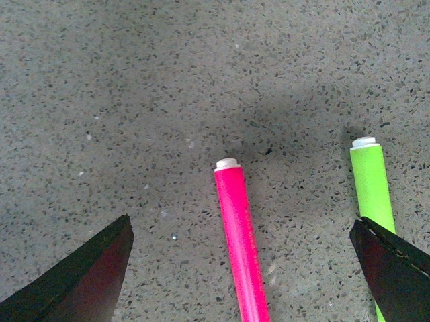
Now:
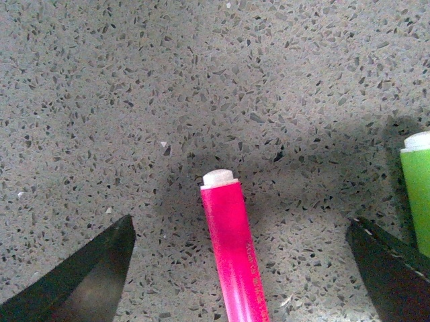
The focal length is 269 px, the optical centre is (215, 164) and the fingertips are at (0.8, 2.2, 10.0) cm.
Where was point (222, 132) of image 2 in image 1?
[230, 133]
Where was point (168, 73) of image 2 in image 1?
[193, 91]
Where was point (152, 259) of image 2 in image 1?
[177, 221]
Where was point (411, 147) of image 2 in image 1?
[356, 146]
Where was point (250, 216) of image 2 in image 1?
[248, 192]
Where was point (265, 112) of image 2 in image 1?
[260, 120]
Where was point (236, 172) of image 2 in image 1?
[239, 161]
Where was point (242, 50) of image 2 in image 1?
[245, 77]
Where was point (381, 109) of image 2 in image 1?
[339, 121]
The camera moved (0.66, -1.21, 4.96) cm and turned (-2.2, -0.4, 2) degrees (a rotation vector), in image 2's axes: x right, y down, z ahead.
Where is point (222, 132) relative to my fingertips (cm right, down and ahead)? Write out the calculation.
In image 1: (230, 133)
Lens distortion: small
Without the rotation = (230, 133) rotated by (2.2, 0.4, -2) degrees = (231, 122)
Parallax in y = 122 − 132 = -10 px
Pixels from centre = 122 − 164 = -42 px
Depth = (focal length × move down − pixels from centre × move ahead) ÷ parallax = (269 × (-1.21) − (-42) × 4.96) ÷ (-10) = (-325.49 − (-208.32)) ÷ (-10) = -117.17 ÷ (-10) = 11.7 cm
Right of the camera = (x − centre x) × depth ÷ focal length = (222 − 215) × 11.7 ÷ 269 = 0.3 cm
Down from the camera = (y − centre y) × depth ÷ focal length = (132 − 164) × 11.7 ÷ 269 = -1.4 cm
From the fingertips = (right, down, depth) − fingertips = (0.3, -1.4, 11.7) − (0.8, 2.2, 10.0) = (-0.5, -3.6, 1.7) cm
If I closed now, would that point be between the fingertips? no
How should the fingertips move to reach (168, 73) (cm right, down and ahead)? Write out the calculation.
In image 1: (193, 91)
Lens distortion: small
Without the rotation = (193, 91) rotated by (2.2, 0.4, -2) degrees = (192, 81)
Parallax in x = 192 − 168 = 24 px
Pixels from centre = 192 − 215 = -23 px
Depth = (focal length × move right − pixels from centre × move ahead) ÷ parallax = (269 × 0.66 − (-23) × 4.96) ÷ 24 = (177.54 − (-114.08)) ÷ 24 = 291.62 ÷ 24 = 12.2 cm
Right of the camera = (x − centre x) × depth ÷ focal length = (168 − 215) × 12.2 ÷ 269 = -2.1 cm
Down from the camera = (y − centre y) × depth ÷ focal length = (73 − 164) × 12.2 ÷ 269 = -4.1 cm
From the fingertips = (right, down, depth) − fingertips = (-2.1, -4.1, 12.2) − (0.8, 2.2, 10.0) = (-2.9, -6.3, 2.2) cm
If I closed now, would that point be between the fingertips? no
